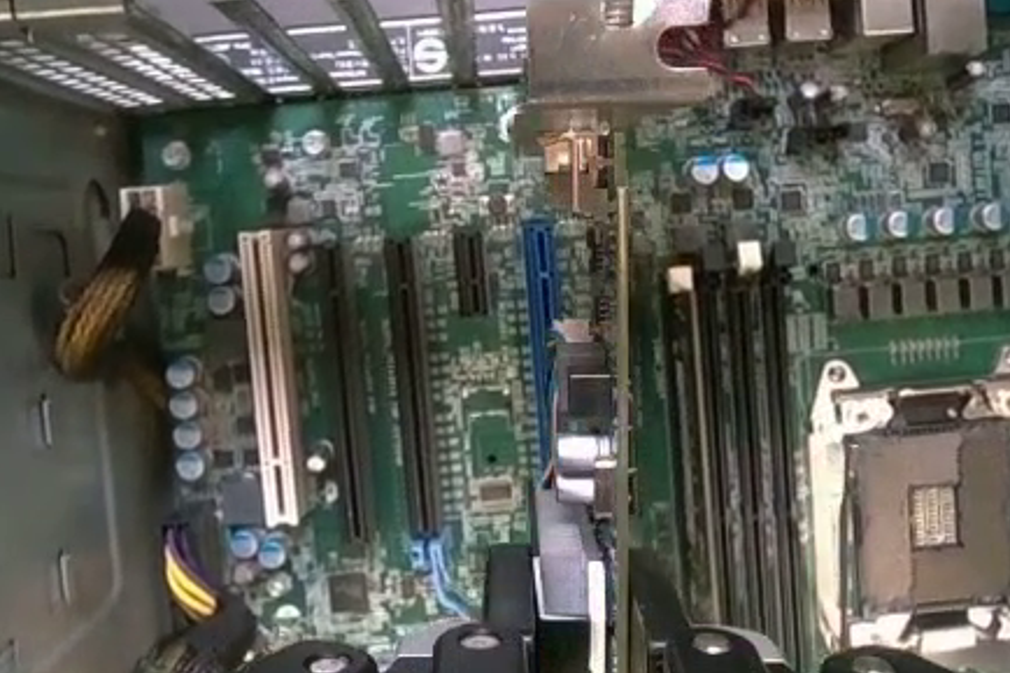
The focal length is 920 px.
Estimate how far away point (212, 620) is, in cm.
22.1
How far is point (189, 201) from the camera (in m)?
0.27
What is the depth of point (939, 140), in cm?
27.6
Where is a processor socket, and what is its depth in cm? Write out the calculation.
Pixel: (927, 515)
Opposite edges: (924, 386), (944, 651)
Span in the image = √((944 − 924)² + (651 − 386)²) = 266 px
Actual span ≈ 8.1 cm
Depth = focal length × actual span ÷ span in the image = 920 × 8.1 ÷ 266 = 28.0 cm
